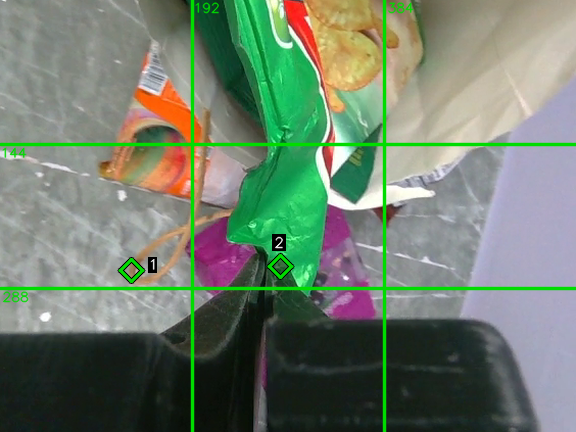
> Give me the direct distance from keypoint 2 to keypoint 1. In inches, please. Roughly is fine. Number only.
10
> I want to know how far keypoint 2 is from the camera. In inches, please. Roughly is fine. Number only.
5
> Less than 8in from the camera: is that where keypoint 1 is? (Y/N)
N.
